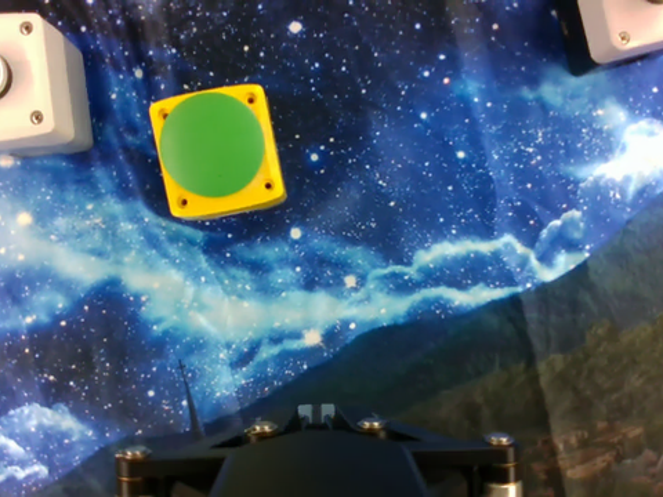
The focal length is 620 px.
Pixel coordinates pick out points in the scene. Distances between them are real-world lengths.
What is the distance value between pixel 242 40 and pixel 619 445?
0.40 meters

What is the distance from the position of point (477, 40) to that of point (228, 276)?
0.24 metres

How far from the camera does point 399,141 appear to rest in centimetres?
44.5

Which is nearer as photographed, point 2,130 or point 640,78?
point 2,130

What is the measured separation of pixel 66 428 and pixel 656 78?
19.17 inches

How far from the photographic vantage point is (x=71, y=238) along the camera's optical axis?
436 mm

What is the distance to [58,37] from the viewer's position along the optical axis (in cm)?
38.8

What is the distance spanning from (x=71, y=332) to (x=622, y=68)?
1.419ft

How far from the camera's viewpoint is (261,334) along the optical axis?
1.448 feet

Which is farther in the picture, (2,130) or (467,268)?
(467,268)

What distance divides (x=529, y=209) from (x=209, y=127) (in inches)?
9.23

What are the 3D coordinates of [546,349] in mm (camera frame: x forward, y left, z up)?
(450, -154, -73)

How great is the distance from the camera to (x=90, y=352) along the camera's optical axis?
0.44 metres

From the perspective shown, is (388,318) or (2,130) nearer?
(2,130)

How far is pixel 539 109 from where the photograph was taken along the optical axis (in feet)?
1.47

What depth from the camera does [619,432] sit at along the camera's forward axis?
1.486 feet

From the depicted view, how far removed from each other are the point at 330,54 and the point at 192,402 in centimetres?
26.5

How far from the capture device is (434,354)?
44.7 centimetres

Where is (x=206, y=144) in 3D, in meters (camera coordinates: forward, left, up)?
(0.357, 0.072, 0.060)

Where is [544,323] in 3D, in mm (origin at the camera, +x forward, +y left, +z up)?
(450, -153, -54)

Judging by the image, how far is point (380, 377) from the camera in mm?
445
